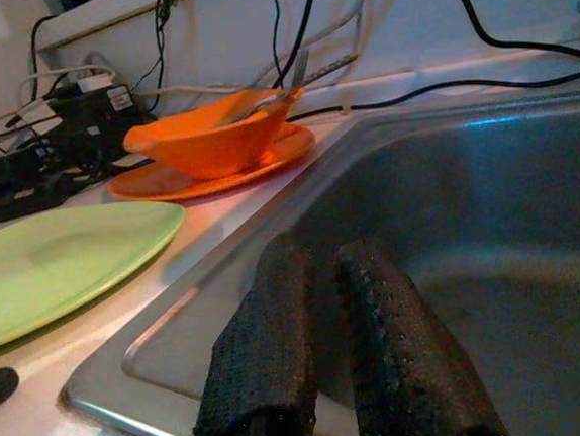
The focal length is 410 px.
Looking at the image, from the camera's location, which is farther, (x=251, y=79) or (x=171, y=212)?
(x=251, y=79)

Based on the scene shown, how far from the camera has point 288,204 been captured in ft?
1.029

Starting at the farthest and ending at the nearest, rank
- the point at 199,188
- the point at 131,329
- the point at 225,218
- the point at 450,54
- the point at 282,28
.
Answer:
the point at 282,28, the point at 450,54, the point at 199,188, the point at 225,218, the point at 131,329

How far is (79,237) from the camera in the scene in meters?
0.356

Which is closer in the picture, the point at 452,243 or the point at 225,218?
the point at 225,218

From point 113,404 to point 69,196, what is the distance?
0.432m

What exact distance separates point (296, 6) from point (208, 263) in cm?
37.0

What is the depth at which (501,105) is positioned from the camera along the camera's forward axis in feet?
1.263

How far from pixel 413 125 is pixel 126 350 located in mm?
339

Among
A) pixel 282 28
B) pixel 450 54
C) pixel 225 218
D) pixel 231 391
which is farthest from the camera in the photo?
pixel 282 28

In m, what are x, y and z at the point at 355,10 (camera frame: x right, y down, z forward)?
(0.074, -0.237, 0.459)

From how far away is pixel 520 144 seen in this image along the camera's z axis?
370mm

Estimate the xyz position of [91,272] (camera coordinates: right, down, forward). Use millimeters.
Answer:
(-137, 38, 279)

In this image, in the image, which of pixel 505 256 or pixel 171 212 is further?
pixel 505 256

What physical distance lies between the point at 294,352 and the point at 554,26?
460 millimetres

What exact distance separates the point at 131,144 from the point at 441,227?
323 mm

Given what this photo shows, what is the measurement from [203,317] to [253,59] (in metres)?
0.440

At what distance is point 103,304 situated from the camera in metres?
0.243

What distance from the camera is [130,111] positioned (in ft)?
2.190

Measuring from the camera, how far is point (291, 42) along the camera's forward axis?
0.511 meters

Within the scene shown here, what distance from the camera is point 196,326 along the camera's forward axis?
19.8cm

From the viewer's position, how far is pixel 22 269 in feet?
1.057

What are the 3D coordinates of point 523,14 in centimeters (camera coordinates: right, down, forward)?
(23.0, -20.0, 39.0)
